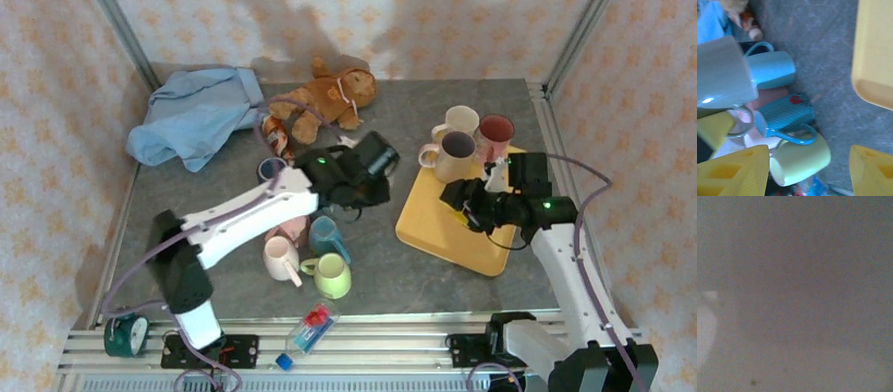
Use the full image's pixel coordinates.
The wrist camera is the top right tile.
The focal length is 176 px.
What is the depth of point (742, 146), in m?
0.832
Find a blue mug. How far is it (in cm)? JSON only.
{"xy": [774, 68], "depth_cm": 36.2}
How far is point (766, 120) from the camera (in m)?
0.316
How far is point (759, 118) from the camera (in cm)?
32.8
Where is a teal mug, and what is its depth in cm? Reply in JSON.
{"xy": [787, 113], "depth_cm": 33.6}
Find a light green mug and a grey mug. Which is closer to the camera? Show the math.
Light green mug: pixel (803, 162), depth ≈ 31.9 cm
Grey mug: pixel (706, 77), depth ≈ 16.4 cm
Depths: 16.4 < 31.9
Closer to the camera: grey mug
